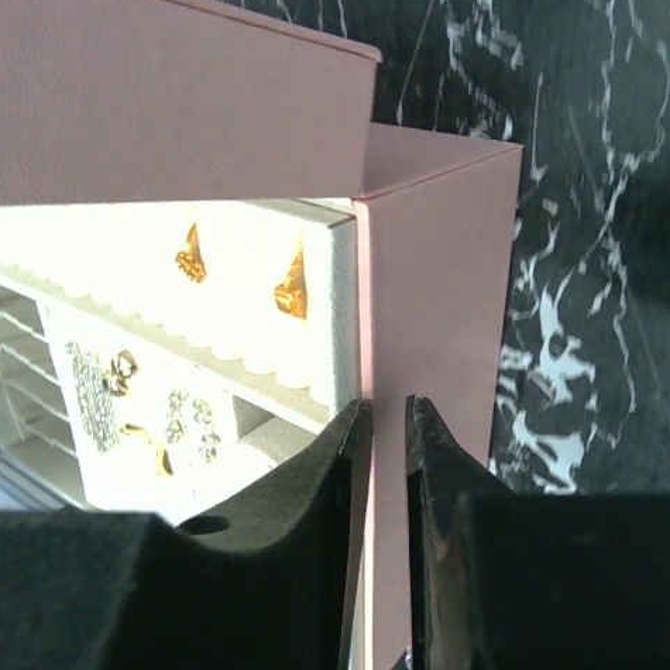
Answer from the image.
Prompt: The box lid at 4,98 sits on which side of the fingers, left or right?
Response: left

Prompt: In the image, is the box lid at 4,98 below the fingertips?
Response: no

